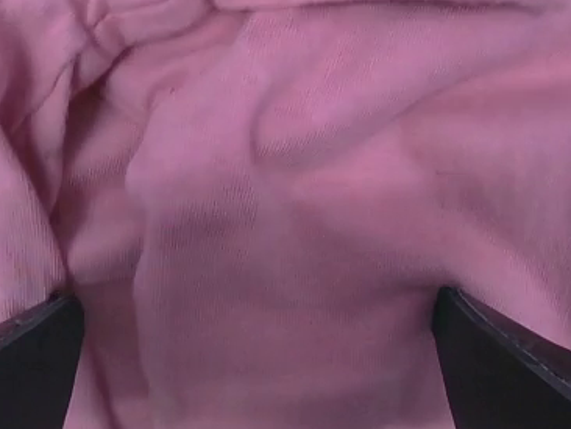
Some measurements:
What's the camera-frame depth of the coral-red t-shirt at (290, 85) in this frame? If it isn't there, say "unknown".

134 millimeters

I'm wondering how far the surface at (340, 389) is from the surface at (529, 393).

67 millimeters

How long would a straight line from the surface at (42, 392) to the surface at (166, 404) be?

41 millimeters

